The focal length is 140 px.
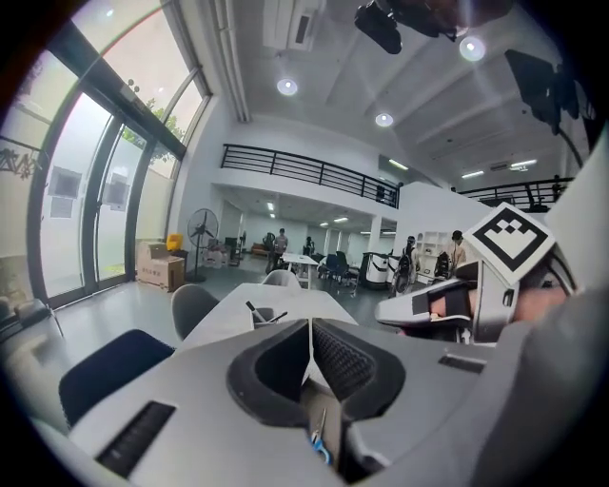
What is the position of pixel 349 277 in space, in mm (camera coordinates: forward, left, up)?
(3276, -1015, -746)

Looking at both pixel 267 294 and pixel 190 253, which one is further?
pixel 190 253

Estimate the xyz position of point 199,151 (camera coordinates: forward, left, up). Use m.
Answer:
(2.500, 2.476, 2.177)

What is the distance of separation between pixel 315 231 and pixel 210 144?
5041 mm

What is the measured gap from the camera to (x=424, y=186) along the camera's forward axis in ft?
10.954

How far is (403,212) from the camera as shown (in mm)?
4084

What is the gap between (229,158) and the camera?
11.778 feet

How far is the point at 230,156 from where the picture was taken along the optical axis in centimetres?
351.7

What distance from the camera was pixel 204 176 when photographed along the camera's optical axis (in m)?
2.974

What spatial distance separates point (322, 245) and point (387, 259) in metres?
3.288

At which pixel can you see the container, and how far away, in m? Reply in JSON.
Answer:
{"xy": [264, 316], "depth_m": 0.491}

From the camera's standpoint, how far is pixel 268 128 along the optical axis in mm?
3686

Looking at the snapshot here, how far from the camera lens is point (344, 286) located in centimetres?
383.7

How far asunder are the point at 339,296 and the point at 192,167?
4.410 meters

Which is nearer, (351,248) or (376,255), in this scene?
(376,255)

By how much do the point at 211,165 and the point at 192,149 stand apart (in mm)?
851

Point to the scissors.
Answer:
(319, 442)

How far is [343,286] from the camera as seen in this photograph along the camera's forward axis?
3831 mm

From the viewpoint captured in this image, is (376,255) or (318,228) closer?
(376,255)
